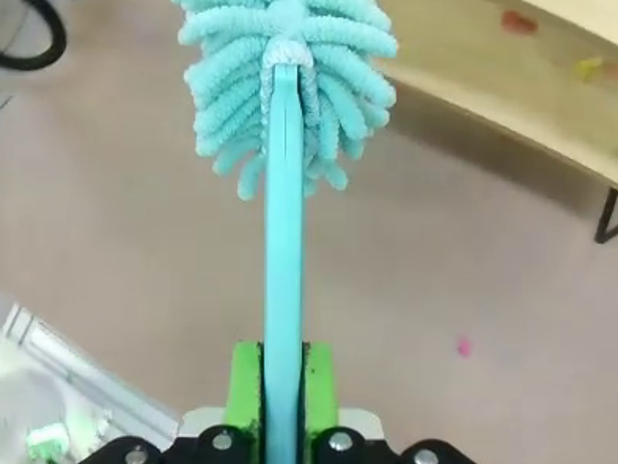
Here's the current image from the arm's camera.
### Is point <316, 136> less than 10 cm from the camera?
nope

